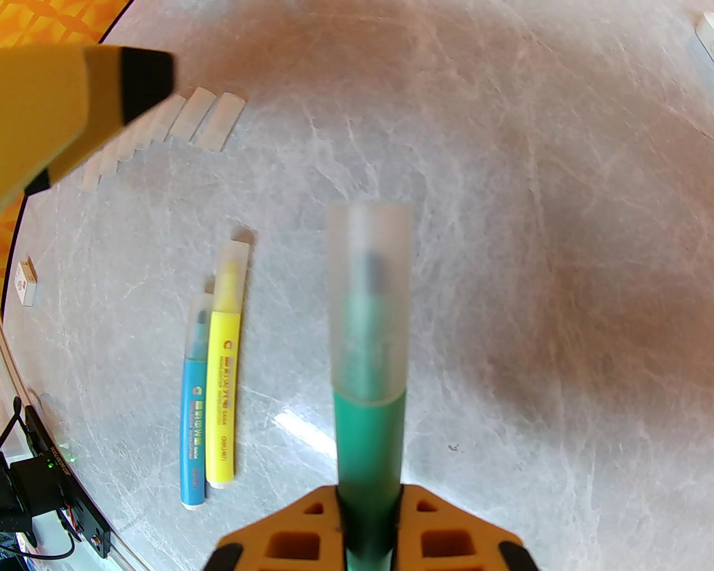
From the viewpoint of this photo, the cap at pixel (369,289) is 66 mm away.
The picture puts the green pen at pixel (367,441) at a depth of 67 mm.
With the table at pixel (530,167) set to zero depth, the surface at (106,359) sits at 84 mm.
The table at pixel (530,167) and the surface at (551,40) sit about 84 mm from each other.
